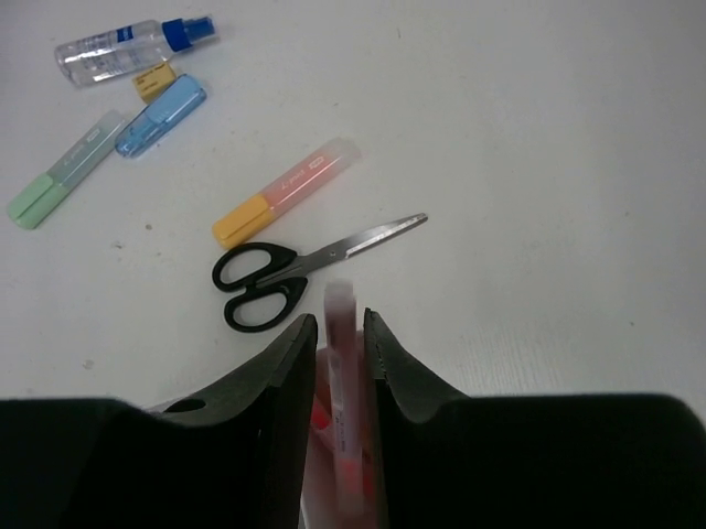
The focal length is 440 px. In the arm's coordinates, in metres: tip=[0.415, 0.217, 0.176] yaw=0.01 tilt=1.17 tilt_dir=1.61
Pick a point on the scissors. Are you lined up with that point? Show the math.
Scissors: pixel (282, 276)
Going straight down, the gripper lands at: (362, 360)
Gap right in the picture ≈ -0.054 m
Gap up in the picture ≈ 0.059 m
Picture right, in the arm's axes = (cos(yaw), sin(yaw)) = (cos(0.01), sin(0.01)) = (1.000, 0.010)
Picture up, in the arm's axes = (-sin(yaw), cos(yaw)) = (-0.010, 1.000)
Move = gap right * picture right + gap up * picture up = -0.054 * (1.000, 0.010) + 0.059 * (-0.010, 1.000) = (-0.055, 0.058) m
Goal = tip + move = (0.415, 0.217) + (-0.055, 0.058) = (0.360, 0.275) m
Length of the move = sqrt((-0.055)^2 + 0.058^2) = 0.080 m
Lined up (within 0.02 m)? 0.080 >= 0.02, so no
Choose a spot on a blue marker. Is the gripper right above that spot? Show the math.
Blue marker: pixel (162, 115)
Going straight down, the gripper lands at: (362, 360)
Gap right in the picture ≈ -0.155 m
Gap up in the picture ≈ 0.192 m
Picture right, in the arm's axes = (cos(yaw), sin(yaw)) = (cos(0.01), sin(0.01)) = (1.000, 0.010)
Picture up, in the arm's axes = (-sin(yaw), cos(yaw)) = (-0.010, 1.000)
Move = gap right * picture right + gap up * picture up = -0.155 * (1.000, 0.010) + 0.192 * (-0.010, 1.000) = (-0.157, 0.190) m
Goal = tip + move = (0.415, 0.217) + (-0.157, 0.190) = (0.258, 0.407) m
Length of the move = sqrt((-0.157)^2 + 0.190^2) = 0.246 m
Lined up (within 0.02 m)? 0.246 >= 0.02, so no
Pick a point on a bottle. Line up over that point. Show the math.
Bottle: pixel (130, 49)
Going straight down, the gripper lands at: (362, 360)
Gap right in the picture ≈ -0.183 m
Gap up in the picture ≈ 0.246 m
Picture right, in the arm's axes = (cos(yaw), sin(yaw)) = (cos(0.01), sin(0.01)) = (1.000, 0.010)
Picture up, in the arm's axes = (-sin(yaw), cos(yaw)) = (-0.010, 1.000)
Move = gap right * picture right + gap up * picture up = -0.183 * (1.000, 0.010) + 0.246 * (-0.010, 1.000) = (-0.185, 0.244) m
Goal = tip + move = (0.415, 0.217) + (-0.185, 0.244) = (0.230, 0.461) m
Length of the move = sqrt((-0.185)^2 + 0.244^2) = 0.306 m
Already lined up (within 0.02 m)? 0.306 >= 0.02, so no
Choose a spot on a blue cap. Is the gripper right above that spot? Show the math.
Blue cap: pixel (182, 32)
Going straight down, the gripper lands at: (362, 360)
Gap right in the picture ≈ -0.141 m
Gap up in the picture ≈ 0.260 m
Picture right, in the arm's axes = (cos(yaw), sin(yaw)) = (cos(0.01), sin(0.01)) = (1.000, 0.010)
Picture up, in the arm's axes = (-sin(yaw), cos(yaw)) = (-0.010, 1.000)
Move = gap right * picture right + gap up * picture up = -0.141 * (1.000, 0.010) + 0.260 * (-0.010, 1.000) = (-0.144, 0.259) m
Goal = tip + move = (0.415, 0.217) + (-0.144, 0.259) = (0.271, 0.476) m
Length of the move = sqrt((-0.144)^2 + 0.259^2) = 0.296 m
Lined up (within 0.02 m)? 0.296 >= 0.02, so no
